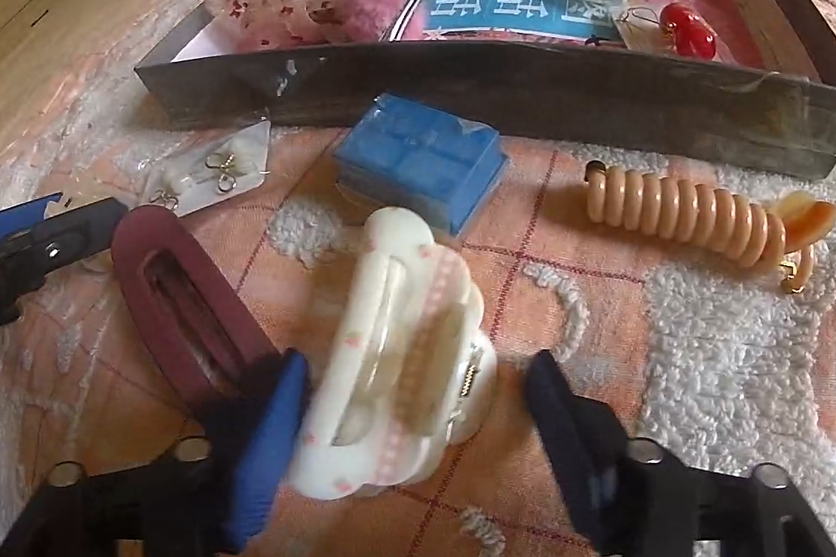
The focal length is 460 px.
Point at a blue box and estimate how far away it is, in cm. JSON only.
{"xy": [432, 163], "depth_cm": 12.1}
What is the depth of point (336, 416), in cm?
9.5
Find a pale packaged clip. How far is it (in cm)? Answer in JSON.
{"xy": [411, 374], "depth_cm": 10.2}
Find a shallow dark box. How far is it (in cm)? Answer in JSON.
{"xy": [620, 98], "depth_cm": 12.6}
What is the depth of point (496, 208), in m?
0.138
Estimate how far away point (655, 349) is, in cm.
10.8
